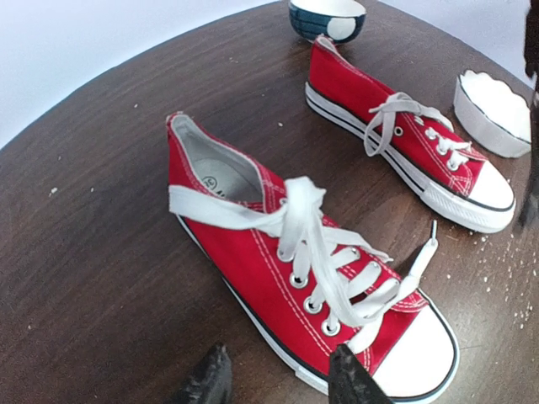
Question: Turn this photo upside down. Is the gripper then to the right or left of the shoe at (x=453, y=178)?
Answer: right

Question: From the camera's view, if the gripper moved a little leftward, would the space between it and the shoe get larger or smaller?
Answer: larger

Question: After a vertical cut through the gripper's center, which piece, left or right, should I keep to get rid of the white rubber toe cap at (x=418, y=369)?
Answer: left

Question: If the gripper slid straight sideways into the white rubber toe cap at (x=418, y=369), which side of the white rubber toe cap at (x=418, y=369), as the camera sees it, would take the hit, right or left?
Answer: left

